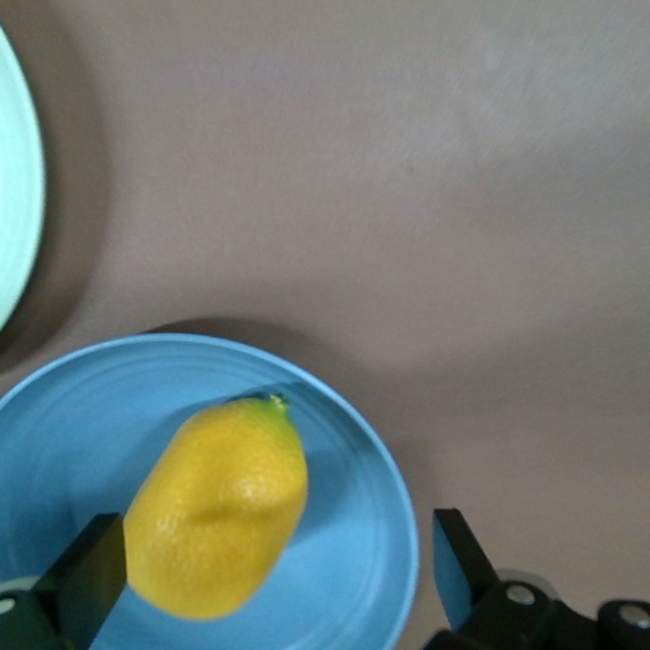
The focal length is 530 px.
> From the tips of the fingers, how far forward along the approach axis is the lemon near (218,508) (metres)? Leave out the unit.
0.013
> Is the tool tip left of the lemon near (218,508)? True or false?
false
